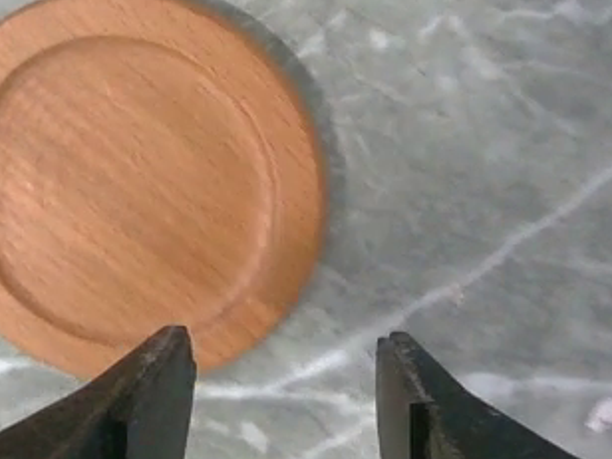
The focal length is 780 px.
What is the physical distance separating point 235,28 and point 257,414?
92 mm

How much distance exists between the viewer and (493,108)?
171 millimetres

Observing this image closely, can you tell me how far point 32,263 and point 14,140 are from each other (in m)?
0.028

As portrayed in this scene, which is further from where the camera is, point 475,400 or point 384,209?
point 384,209

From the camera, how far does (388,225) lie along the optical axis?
17.9 cm

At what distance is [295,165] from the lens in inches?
6.69

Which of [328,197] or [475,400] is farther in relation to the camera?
[328,197]

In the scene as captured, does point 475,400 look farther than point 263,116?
No

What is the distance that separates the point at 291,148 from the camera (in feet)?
0.555

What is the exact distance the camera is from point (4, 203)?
6.94 inches

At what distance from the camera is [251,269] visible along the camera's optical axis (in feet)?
0.580

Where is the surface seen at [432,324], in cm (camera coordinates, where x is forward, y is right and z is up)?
(18.4, 3.0, -2.3)

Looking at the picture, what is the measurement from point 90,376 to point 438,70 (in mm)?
107

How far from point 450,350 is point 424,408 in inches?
3.49

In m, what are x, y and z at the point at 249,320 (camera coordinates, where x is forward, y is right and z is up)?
(0.179, -0.013, -0.021)

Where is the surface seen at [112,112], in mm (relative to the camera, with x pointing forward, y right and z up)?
(170, -42, 25)

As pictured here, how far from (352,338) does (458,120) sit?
0.057 metres

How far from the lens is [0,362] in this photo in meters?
0.192

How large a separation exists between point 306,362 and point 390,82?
0.226 ft

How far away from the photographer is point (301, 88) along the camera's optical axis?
171 mm

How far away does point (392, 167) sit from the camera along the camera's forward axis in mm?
175
